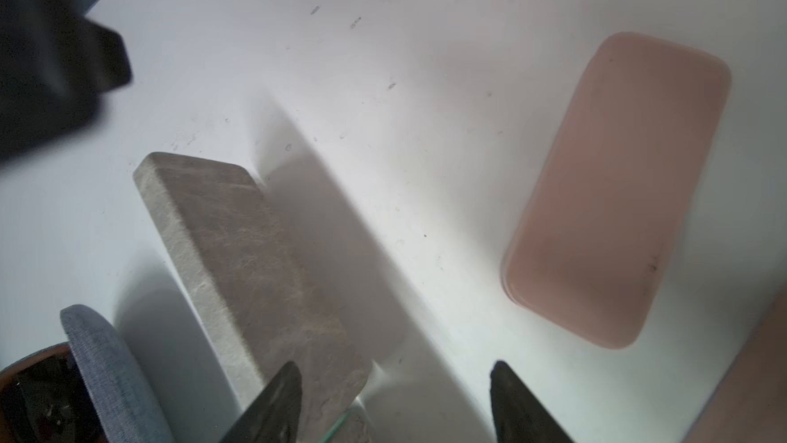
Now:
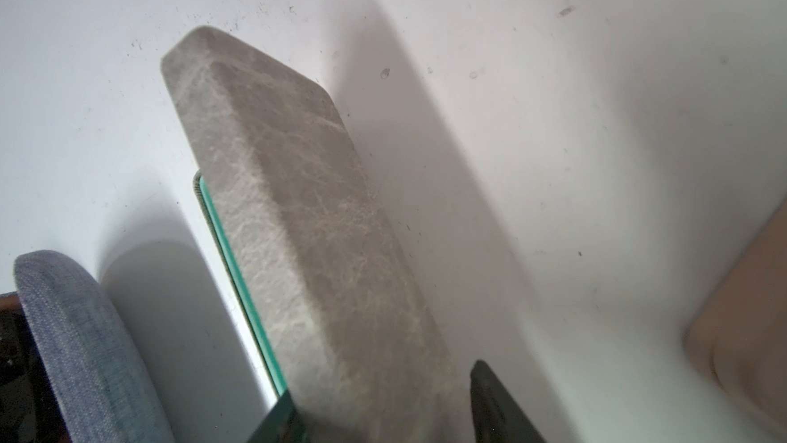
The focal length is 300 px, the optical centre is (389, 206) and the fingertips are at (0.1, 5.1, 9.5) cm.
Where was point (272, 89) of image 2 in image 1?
[194, 174]
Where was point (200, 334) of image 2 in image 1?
[185, 351]
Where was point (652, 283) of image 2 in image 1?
[473, 245]
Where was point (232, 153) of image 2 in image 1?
[167, 210]
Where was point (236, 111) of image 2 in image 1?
[168, 190]
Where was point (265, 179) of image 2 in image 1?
[183, 219]
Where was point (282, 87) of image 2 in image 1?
[202, 172]
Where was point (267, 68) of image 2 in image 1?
[192, 164]
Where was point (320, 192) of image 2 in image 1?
[223, 224]
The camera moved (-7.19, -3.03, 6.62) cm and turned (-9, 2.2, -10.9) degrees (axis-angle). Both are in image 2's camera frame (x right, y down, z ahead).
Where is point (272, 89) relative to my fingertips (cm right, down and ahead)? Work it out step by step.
In image 1: (194, 174)
Lens distortion: small
Without the rotation = (194, 174) rotated by (9, -2.2, 10.9) degrees = (184, 83)
Parallax in x = 184 - 272 = -88 px
Pixels from centre = 184 - 389 = -205 px
Depth = (focal length × move right - pixels from centre × move ahead) / parallax = (300 × (-7.19) - (-205) × 6.62) / (-88) = (-2157 - (-1357.1)) / (-88) = -799.9 / (-88) = 9.1 cm
Right of the camera ≈ -3.6 cm
Down from the camera ≈ -3.3 cm
From the fingertips = (right, down, depth) - fingertips = (-3.6, -3.3, 9.1) - (0.1, 5.1, 9.5) = (-3.7, -8.4, -0.4) cm
Between the fingers? no
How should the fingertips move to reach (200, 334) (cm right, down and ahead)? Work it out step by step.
In image 1: (185, 351)
Lens distortion: small, but non-square pixels can throw off triangulation
Depth ≈ 16.1 cm
Right of the camera ≈ -10.2 cm
Down from the camera ≈ 6.4 cm
From the fingertips = (right, down, depth) - fingertips = (-10.2, 6.4, 16.1) - (0.1, 5.1, 9.5) = (-10.3, 1.3, 6.6) cm
Between the fingers? no
